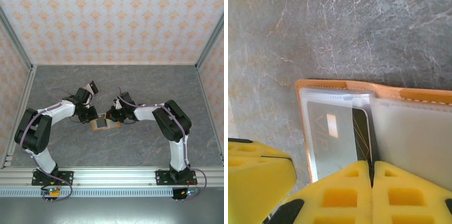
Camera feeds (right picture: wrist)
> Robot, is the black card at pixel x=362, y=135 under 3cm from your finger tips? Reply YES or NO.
YES
